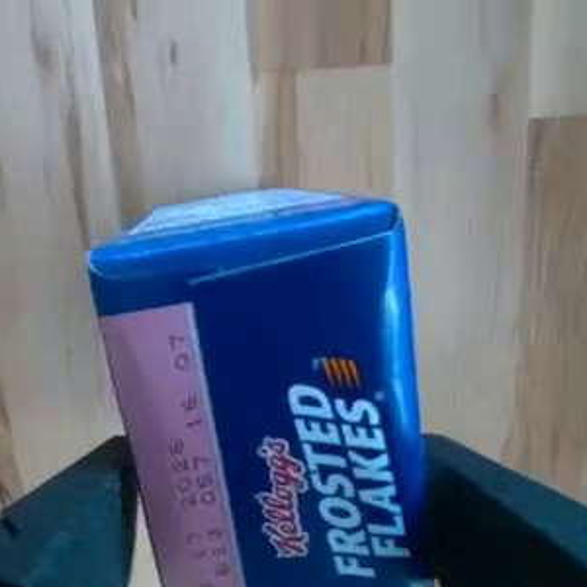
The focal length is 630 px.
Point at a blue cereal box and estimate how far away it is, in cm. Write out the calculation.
Position in the image: (251, 290)
Endpoints: (134, 451), (418, 404)
Size in the image = √((418 - 134)² + (451 - 404)²) = 288 px
Actual size ≈ 3.9 cm
Distance from the camera = focal length · actual size / size in the image = 630 · 3.9 / 288 = 8.5 cm
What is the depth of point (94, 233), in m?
0.198
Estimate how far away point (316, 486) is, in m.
0.086
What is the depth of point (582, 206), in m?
0.209
